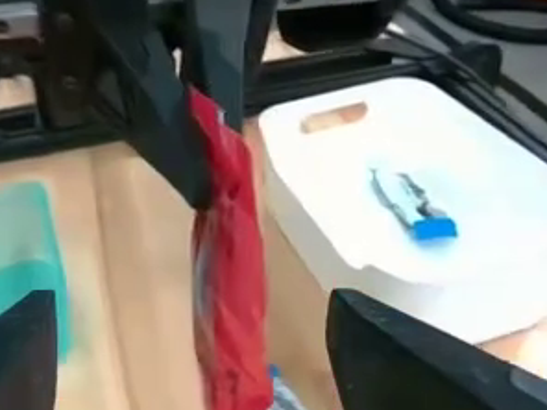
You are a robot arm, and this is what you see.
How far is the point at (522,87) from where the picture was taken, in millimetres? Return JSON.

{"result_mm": 2420}

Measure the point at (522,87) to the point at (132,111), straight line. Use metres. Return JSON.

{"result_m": 2.47}

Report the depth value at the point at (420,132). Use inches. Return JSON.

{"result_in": 19}

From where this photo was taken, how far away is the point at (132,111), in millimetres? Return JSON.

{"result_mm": 170}

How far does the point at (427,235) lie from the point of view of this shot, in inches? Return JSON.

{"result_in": 18}

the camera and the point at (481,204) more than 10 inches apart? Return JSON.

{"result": true}

